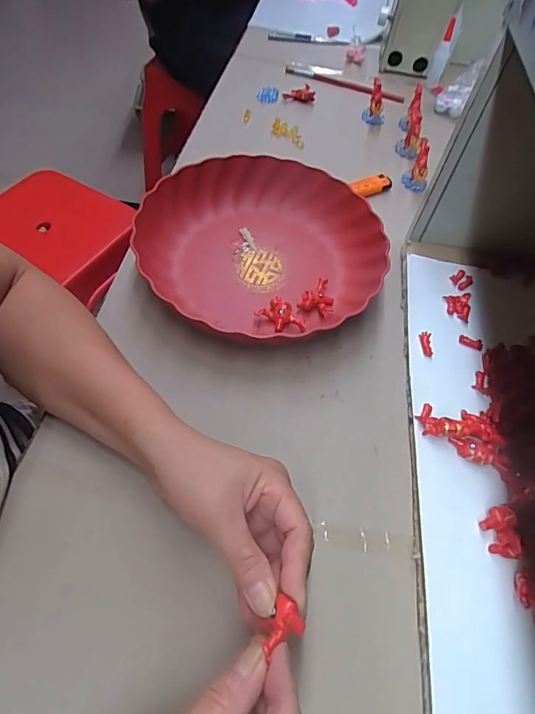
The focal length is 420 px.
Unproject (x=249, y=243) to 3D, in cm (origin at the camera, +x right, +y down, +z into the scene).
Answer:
(-2.0, -12.8, 47.7)

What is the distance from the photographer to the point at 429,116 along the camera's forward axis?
2.319 ft

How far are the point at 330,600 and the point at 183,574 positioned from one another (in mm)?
106

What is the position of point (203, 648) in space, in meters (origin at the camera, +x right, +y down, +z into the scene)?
(-0.042, 0.193, 0.280)

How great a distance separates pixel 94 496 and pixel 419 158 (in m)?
0.523

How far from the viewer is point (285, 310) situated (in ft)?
1.354

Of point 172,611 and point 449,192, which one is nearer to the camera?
point 172,611

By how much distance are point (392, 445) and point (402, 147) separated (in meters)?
0.469

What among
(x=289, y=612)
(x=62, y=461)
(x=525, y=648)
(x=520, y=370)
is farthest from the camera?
(x=520, y=370)

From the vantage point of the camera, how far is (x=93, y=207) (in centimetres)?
97.5

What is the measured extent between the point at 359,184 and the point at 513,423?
1.170ft

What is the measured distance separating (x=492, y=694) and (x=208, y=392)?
11.70 inches

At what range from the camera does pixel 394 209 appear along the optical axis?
57.1 centimetres

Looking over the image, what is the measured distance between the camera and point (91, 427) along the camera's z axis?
1.036ft

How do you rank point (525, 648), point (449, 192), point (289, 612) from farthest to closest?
point (449, 192) → point (525, 648) → point (289, 612)

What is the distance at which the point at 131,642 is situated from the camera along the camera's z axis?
28.7 centimetres

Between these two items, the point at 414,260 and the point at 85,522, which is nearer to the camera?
the point at 85,522

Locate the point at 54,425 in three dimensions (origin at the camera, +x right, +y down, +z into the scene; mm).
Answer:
(-175, 57, 348)

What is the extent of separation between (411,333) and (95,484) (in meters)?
0.306

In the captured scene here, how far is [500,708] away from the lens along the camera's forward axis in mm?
260

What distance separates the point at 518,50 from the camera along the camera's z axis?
1.046ft

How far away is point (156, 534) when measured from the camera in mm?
310

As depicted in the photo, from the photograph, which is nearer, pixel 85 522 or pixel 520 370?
pixel 85 522
